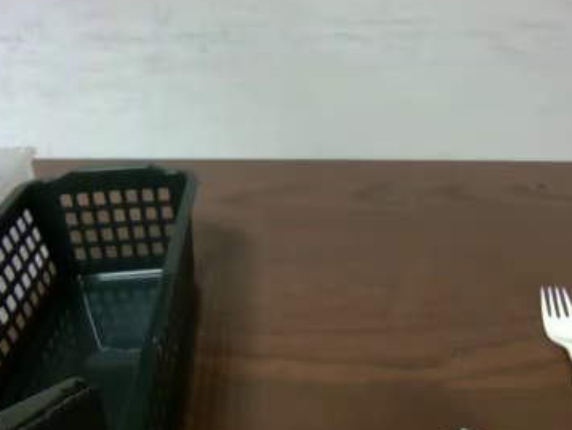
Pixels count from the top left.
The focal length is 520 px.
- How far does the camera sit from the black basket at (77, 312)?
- Roughly 40.1 cm
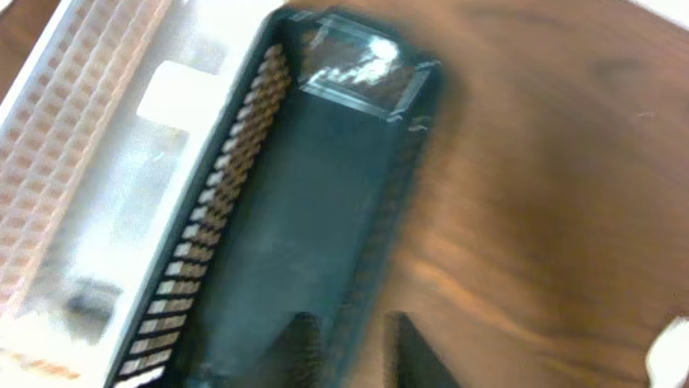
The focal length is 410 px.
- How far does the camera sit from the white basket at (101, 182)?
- Roughly 33.9 cm
